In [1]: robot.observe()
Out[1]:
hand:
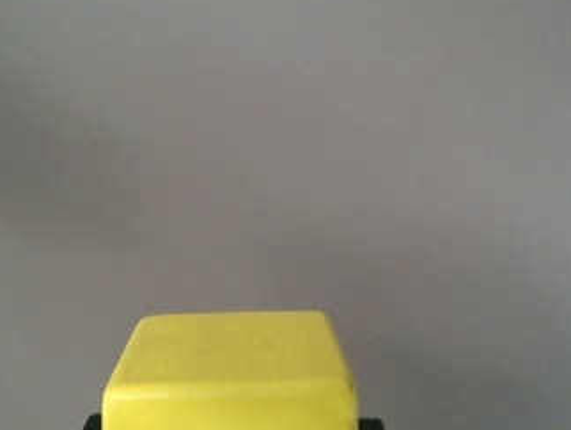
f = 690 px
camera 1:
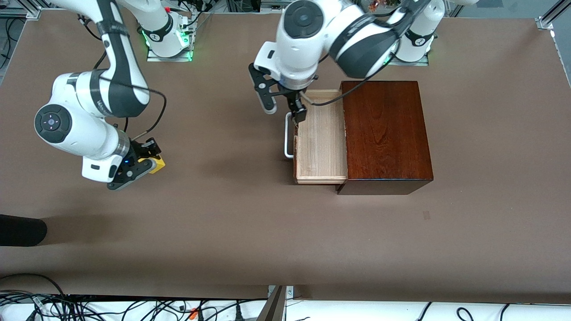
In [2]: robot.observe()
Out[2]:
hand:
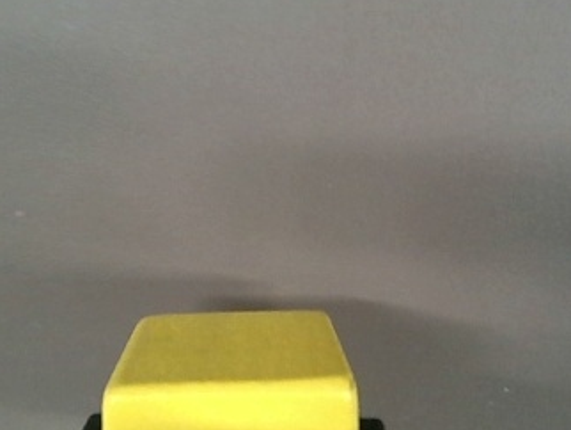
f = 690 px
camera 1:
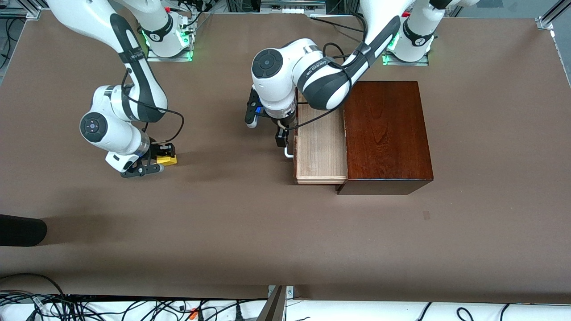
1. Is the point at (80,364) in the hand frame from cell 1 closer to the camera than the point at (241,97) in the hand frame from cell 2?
no
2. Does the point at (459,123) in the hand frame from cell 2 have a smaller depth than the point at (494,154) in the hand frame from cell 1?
yes
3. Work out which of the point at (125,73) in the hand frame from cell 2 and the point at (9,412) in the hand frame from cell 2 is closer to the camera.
point at (125,73) in the hand frame from cell 2
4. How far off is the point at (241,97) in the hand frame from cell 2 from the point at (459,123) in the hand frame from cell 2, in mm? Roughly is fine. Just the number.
62
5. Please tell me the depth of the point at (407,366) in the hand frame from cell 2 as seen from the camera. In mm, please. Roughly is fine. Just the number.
214
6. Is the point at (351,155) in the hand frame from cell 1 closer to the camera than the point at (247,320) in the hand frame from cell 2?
no
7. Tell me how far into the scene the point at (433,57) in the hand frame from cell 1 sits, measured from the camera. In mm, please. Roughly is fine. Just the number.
320
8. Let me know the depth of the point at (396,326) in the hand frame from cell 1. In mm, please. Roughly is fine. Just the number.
352
